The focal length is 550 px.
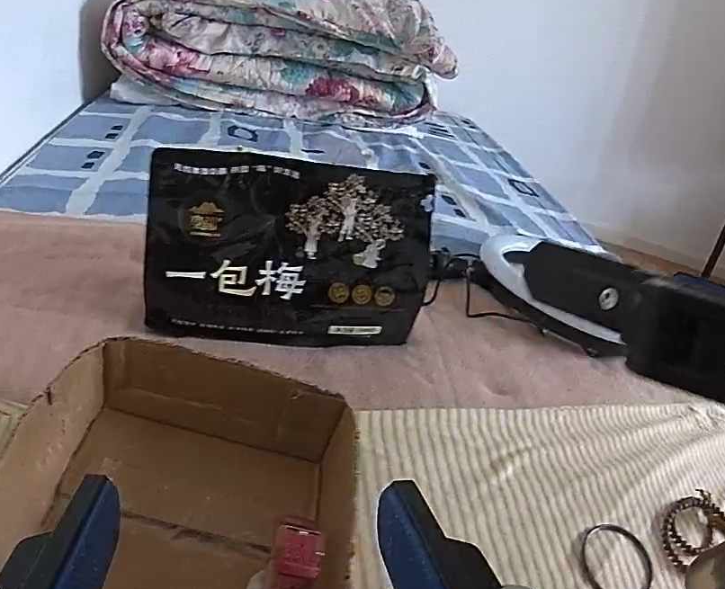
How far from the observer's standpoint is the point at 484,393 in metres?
0.481

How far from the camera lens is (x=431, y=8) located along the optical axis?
1502 mm

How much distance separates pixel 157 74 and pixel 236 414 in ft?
3.020

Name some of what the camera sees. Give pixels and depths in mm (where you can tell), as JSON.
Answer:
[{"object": "striped cloth", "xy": [468, 447], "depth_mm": 410}, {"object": "black snack bag", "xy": [288, 263], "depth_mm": 448}, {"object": "brown bead bracelet", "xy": [692, 521]}, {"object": "thin dark bangle", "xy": [613, 564]}, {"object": "folded floral quilt", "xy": [274, 47], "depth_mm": 1067}, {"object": "red watch", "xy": [299, 566], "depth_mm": 229}]

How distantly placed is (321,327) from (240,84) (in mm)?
800

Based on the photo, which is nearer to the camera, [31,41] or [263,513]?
[263,513]

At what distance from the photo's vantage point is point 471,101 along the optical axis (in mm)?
1682

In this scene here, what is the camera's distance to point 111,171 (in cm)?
73.0

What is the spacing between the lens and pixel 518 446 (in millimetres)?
425

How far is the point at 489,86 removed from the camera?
166.1 cm

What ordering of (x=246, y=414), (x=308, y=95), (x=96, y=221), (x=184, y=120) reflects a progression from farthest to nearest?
(x=308, y=95) → (x=184, y=120) → (x=96, y=221) → (x=246, y=414)

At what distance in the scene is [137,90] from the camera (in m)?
1.035

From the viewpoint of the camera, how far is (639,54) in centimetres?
163.5

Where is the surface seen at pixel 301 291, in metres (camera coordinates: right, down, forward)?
(-0.050, -0.002, 0.454)

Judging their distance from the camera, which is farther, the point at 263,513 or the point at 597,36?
the point at 597,36

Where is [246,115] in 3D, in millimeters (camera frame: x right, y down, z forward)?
(-229, -380, 1107)

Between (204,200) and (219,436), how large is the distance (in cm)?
18.1

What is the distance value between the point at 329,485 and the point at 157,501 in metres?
0.103
